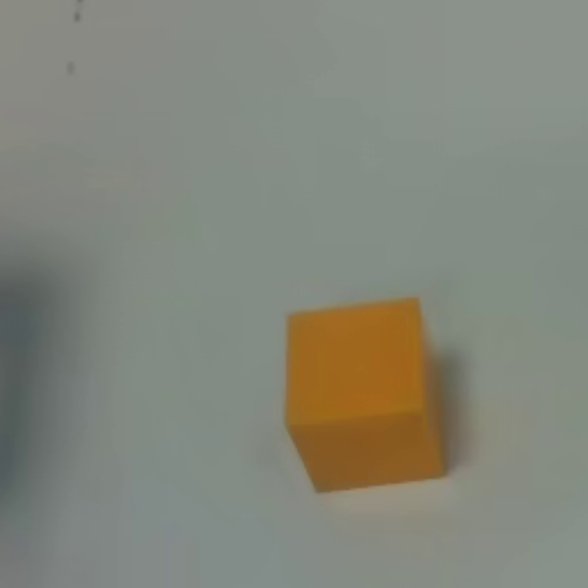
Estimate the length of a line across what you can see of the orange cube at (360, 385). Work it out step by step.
Physical size ~ 4.7 cm
Edges: (350, 304), (374, 487)
Size in the image = sqrt((374 - 350)**2 + (487 - 304)**2) = 185 px
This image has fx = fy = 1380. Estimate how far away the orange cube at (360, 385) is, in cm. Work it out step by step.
Distance from the camera = focal length * physical size / size in the image = 1380 * 4.7 / 185 = 35.1 cm
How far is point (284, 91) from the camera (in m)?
0.459
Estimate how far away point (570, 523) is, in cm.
34.5
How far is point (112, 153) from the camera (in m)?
0.449
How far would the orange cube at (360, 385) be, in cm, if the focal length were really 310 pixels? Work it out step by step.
Distance from the camera = focal length * physical size / size in the image = 310 * 4.7 / 185 = 7.9 cm
